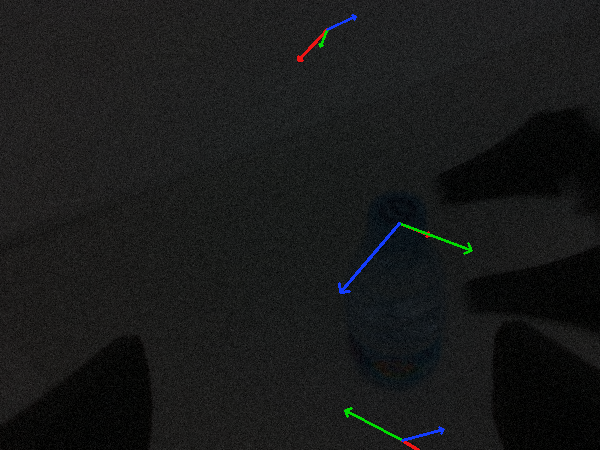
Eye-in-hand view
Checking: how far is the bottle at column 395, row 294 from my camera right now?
331 millimeters
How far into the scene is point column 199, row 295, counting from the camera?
491 millimeters
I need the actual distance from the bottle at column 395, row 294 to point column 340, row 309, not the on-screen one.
136 millimeters
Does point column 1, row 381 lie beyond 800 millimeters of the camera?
no
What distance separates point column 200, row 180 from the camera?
594 millimeters
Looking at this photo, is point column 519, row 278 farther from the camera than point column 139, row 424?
yes
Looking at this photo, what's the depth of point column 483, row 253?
478 millimeters
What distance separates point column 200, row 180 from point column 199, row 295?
150 millimeters
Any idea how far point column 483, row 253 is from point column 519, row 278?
229 millimeters
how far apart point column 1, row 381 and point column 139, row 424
284 millimeters
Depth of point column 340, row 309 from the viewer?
462 millimeters
